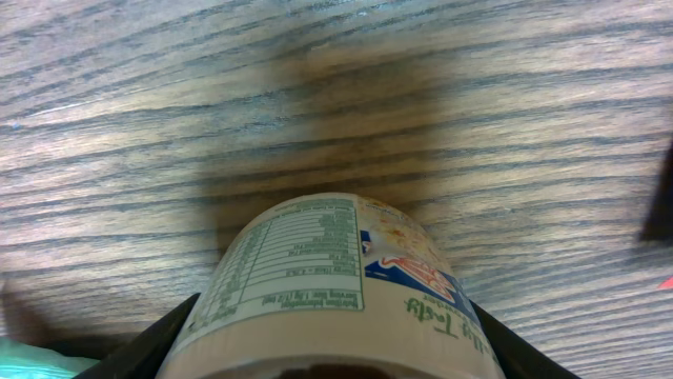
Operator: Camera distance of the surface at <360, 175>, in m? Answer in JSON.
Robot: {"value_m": 0.095}
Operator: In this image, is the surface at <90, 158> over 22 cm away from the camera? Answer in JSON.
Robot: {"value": false}
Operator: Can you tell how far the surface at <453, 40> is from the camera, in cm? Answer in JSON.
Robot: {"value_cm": 8.2}
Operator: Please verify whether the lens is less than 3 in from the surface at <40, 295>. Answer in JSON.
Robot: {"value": false}
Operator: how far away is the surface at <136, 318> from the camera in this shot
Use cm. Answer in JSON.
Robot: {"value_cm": 11.4}
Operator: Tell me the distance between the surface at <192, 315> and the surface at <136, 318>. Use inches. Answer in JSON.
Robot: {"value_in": 2.3}
